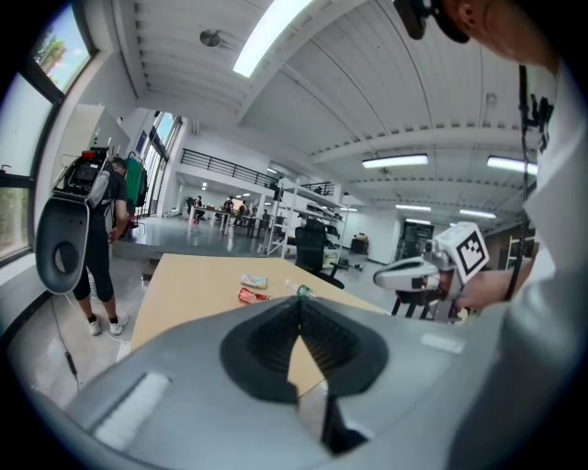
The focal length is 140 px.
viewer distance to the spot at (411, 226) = 4.99 m
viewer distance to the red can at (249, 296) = 0.51 m
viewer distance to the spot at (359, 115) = 1.53 m
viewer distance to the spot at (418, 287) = 0.16 m
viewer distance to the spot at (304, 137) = 2.42 m
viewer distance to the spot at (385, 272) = 0.20 m
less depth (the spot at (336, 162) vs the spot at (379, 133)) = the spot at (379, 133)
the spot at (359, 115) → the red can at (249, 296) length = 2.38 m
